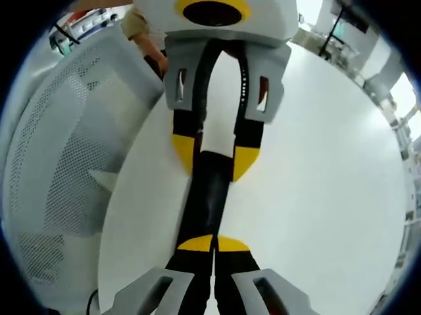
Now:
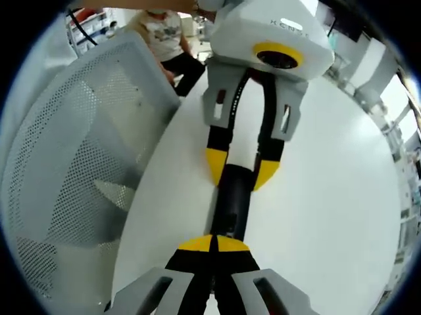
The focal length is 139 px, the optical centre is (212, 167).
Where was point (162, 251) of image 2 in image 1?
[138, 238]
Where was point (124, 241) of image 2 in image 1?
[108, 227]
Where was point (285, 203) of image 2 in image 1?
[269, 197]
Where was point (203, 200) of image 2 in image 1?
[177, 189]
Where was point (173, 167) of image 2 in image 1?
[151, 155]
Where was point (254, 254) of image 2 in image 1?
hidden
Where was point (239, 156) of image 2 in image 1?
[219, 143]
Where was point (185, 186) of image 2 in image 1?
[161, 175]
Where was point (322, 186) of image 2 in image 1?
[318, 180]
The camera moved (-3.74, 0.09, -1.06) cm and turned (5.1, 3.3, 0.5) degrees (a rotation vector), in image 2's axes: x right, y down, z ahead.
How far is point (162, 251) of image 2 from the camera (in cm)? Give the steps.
Match in image 1: (138, 238)
Lens distortion: too large to triangulate
Depth: about 13.3 cm
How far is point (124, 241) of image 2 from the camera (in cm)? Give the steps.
Match in image 1: (108, 227)
Lens distortion: too large to triangulate
Depth: about 13.1 cm
